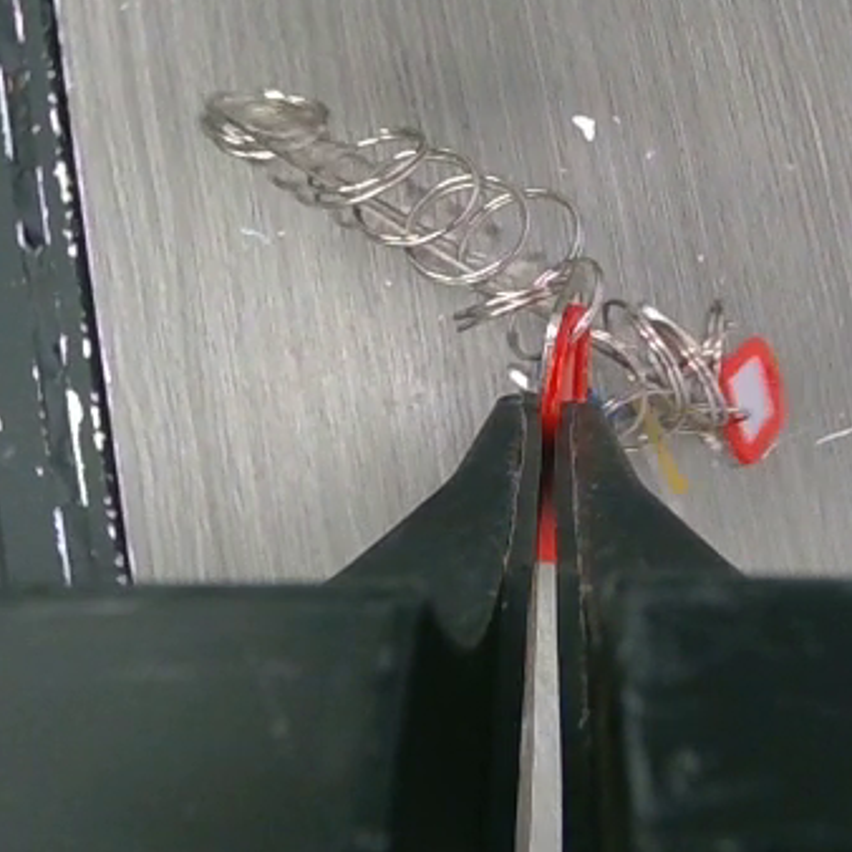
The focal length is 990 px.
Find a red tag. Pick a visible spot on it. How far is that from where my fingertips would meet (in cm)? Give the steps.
Where the fingertips would meet: pixel (549, 422), depth ≈ 14.9 cm
Red tag: pixel (747, 379), depth ≈ 38.0 cm
Ahead = object depth - fingertip depth = 38.0 - 14.9 = 23.1 cm
Right of the fingertips ≈ 7.2 cm
Down from the fingertips ≈ 1.1 cm
Straight-line distance = √(ahead² + right² + down²) = √(23.1² + 7.2² + 1.1²) = 24.2 cm
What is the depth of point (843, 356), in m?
0.384
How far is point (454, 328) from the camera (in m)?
0.372
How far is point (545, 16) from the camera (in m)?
0.388
